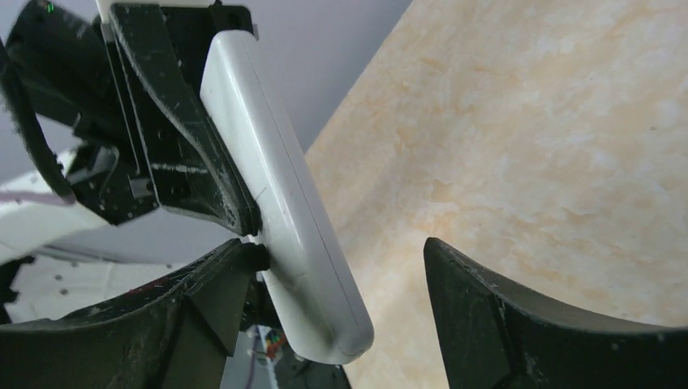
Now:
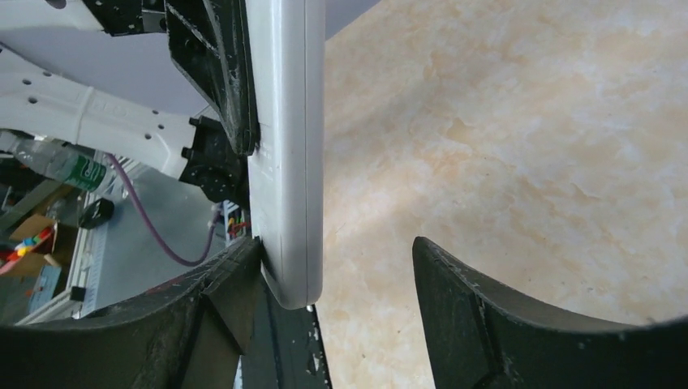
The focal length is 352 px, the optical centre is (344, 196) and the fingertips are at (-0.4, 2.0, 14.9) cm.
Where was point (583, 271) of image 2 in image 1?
[609, 296]
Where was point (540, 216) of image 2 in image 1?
[544, 251]
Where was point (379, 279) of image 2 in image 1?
[414, 366]
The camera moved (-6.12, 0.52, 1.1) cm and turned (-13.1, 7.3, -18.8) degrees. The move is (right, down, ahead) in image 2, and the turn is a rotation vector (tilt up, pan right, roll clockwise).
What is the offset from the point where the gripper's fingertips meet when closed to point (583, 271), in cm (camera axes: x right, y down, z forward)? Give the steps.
In image 1: (609, 296)
Lens distortion: small
With the camera's turn undone = (609, 296) rotated by (13.1, -7.3, 18.8) degrees = (506, 272)
Parallax in x = 506 - 583 = -77 px
Pixels from centre = 506 - 344 = 162 px
Depth = (focal length * move right - pixels from centre * move ahead) / parallax = (352 * (-6.12) - 162 * 1.1) / (-77) = (-2154.24 - 178.2) / (-77) = -2332.44 / (-77) = 30.3 cm
Right of the camera ~ 20.9 cm
Down from the camera ~ 6.5 cm
Offset = (right, down, depth) - fingertips = (20.9, 6.5, 30.3) - (-0.4, 2.0, 14.9) = (21.3, 4.5, 15.4) cm
If I closed now, would that point be between the fingertips? no
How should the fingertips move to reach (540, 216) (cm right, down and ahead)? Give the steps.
In image 1: (544, 251)
Lens distortion: small
With the camera's turn undone = (544, 251) rotated by (13.1, -7.3, 18.8) degrees = (472, 220)
Parallax in x = 472 - 540 = -68 px
Pixels from centre = 472 - 344 = 128 px
Depth = (focal length * move right - pixels from centre * move ahead) / parallax = (352 * (-6.12) - 128 * 1.1) / (-68) = (-2154.24 - 140.8) / (-68) = -2295.04 / (-68) = 33.8 cm
Right of the camera ~ 19.1 cm
Down from the camera ~ 1.9 cm
Offset = (right, down, depth) - fingertips = (19.1, 1.9, 33.8) - (-0.4, 2.0, 14.9) = (19.5, -0.1, 18.9) cm
If I closed now, would that point be between the fingertips? no
